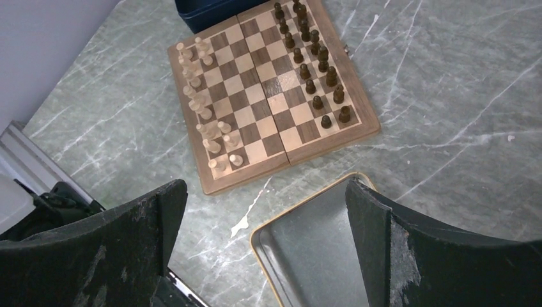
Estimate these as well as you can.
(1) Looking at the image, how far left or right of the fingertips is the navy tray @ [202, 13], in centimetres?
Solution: 12.4 cm left
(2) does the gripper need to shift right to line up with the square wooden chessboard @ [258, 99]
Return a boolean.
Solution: false
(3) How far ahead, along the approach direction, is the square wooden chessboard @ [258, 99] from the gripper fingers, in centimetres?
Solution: 27.4 cm
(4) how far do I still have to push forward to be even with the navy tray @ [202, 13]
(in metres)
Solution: 0.412 m
